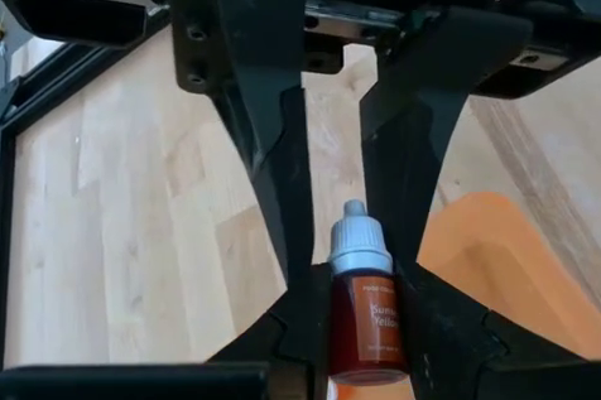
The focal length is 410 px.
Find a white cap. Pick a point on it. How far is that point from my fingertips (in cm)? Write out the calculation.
Where the fingertips would meet: at (359, 272), depth ≈ 11.0 cm
White cap: at (359, 242), depth ≈ 9.9 cm
Ahead = object depth - fingertip depth = 9.9 - 11.0 = -1.1 cm
Right of the fingertips ≈ -0.1 cm
Down from the fingertips ≈ -0.9 cm
Straight-line distance = √(ahead² + right² + down²) = √((-1.1)² + (-0.1)² + (-0.9)²) = 1.4 cm
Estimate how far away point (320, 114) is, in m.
0.349
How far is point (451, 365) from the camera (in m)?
0.069
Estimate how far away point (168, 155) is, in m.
0.418
